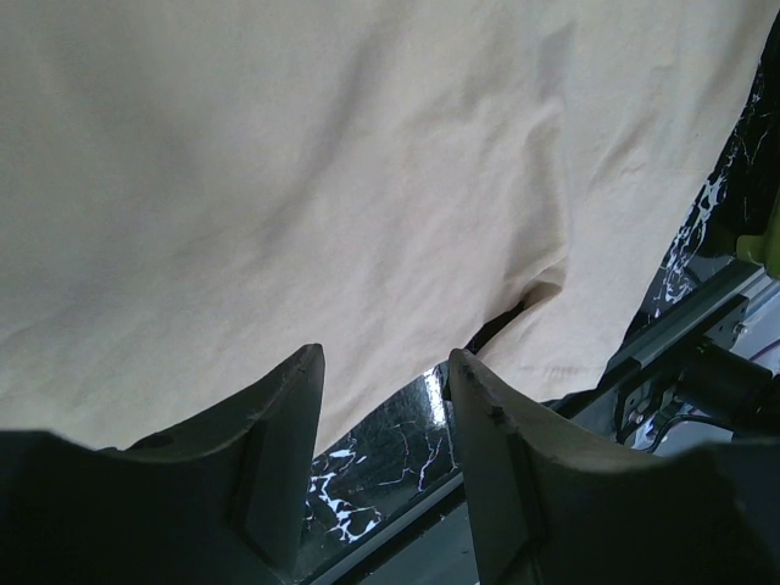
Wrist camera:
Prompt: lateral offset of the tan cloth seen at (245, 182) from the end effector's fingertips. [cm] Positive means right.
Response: -5.0

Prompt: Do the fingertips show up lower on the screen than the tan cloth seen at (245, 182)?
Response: yes

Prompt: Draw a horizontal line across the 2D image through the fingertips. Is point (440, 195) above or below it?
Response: above

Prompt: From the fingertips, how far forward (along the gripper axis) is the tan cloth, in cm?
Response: 5.7

